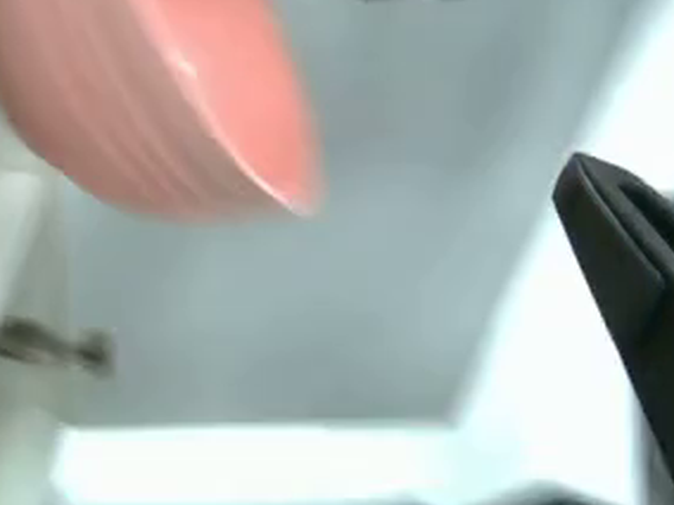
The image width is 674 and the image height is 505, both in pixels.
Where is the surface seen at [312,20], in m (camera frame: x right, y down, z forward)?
(-0.016, -0.145, 0.486)

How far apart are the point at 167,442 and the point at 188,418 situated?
0.042 m

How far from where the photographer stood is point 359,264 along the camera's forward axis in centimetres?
62.5

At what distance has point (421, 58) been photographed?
0.522m

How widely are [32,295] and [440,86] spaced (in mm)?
337

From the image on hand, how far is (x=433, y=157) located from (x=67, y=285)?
28.9 centimetres

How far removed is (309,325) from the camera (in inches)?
25.93

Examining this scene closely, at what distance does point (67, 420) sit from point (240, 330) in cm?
18.3

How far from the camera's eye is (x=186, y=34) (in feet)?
1.029

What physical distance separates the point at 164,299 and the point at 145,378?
0.093 m

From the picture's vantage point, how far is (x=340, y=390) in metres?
0.721

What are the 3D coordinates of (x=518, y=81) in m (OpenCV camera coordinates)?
(0.123, -0.118, 0.558)

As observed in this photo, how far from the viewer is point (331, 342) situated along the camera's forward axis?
2.222ft

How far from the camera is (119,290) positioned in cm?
58.8

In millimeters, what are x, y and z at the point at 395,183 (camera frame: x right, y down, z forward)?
(41, -50, 583)

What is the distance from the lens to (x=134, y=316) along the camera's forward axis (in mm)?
608

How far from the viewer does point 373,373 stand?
0.718 meters
